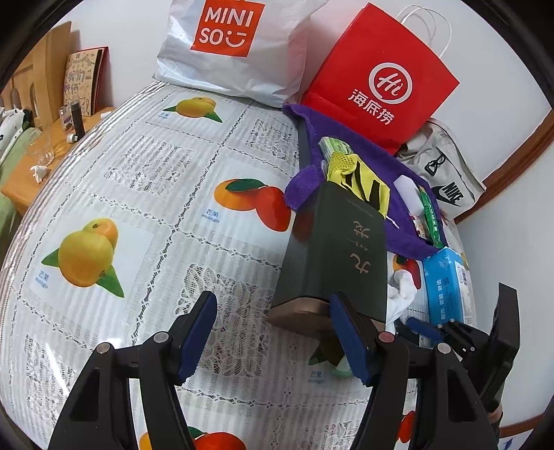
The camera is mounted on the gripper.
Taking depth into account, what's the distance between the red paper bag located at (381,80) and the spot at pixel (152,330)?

About 18.1 in.

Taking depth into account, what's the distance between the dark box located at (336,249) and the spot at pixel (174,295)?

About 4.8 in.

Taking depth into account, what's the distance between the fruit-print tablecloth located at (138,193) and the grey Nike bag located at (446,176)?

About 23.2 in.

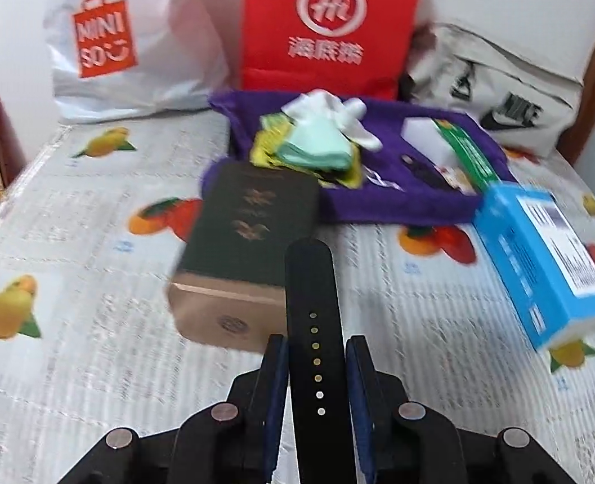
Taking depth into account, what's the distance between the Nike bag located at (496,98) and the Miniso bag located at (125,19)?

About 20.2 in.

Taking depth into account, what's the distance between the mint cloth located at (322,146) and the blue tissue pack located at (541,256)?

About 8.5 in.

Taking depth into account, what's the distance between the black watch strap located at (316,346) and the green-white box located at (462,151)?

About 13.4 in.

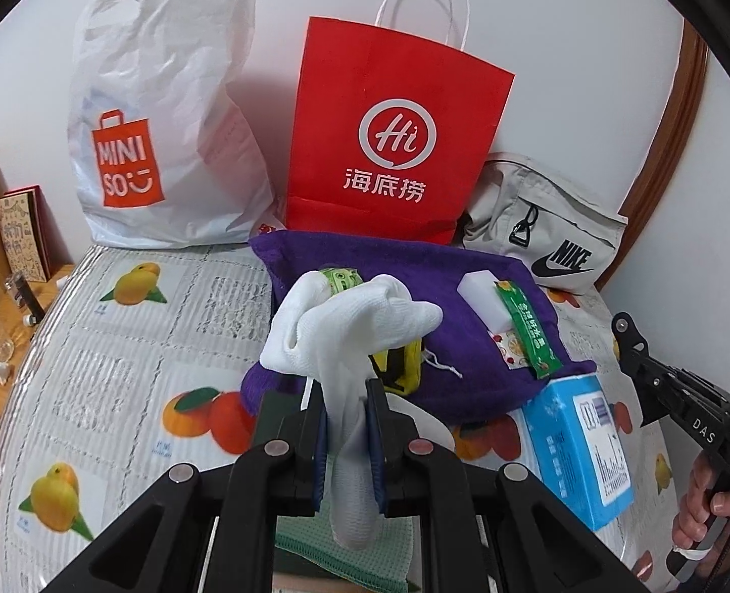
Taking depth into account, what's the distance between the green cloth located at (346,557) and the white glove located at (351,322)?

About 3.4 in.

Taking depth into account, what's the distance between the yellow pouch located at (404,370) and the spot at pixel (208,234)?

About 9.7 in.

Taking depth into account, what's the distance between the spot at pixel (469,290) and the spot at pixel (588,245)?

About 10.1 in.

